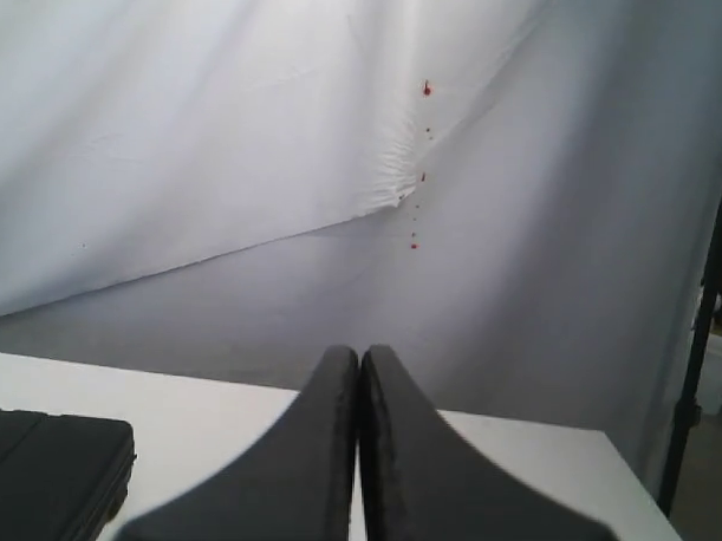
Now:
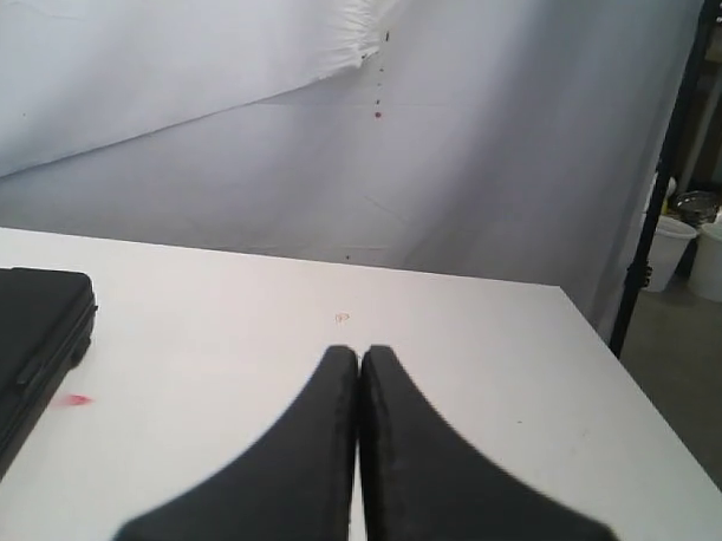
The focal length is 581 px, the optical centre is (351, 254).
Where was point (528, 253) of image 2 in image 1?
[569, 386]
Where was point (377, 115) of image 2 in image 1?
[413, 247]
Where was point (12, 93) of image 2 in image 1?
[76, 226]
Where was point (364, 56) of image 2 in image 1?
[401, 196]
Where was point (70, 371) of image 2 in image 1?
[105, 526]
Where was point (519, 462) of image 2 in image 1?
out of view
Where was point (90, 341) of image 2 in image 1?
[127, 493]
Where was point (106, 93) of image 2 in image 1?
[162, 227]
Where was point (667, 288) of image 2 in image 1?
[721, 411]
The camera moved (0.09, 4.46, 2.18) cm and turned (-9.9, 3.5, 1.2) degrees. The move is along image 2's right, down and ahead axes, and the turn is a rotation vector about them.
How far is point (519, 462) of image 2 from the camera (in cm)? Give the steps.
Same point in image 1: out of view, so can't triangulate
Depth by eye ≈ 44.7 cm
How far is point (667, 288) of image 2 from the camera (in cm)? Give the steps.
Same point in image 1: (721, 411)
Lens distortion: small
With the camera's turn undone = (721, 411) rotated by (9.9, -3.5, -1.2) degrees = (665, 297)
Parallax in y = 297 − 288 = 9 px, too small to triangulate
Depth by eye ≈ 303.9 cm
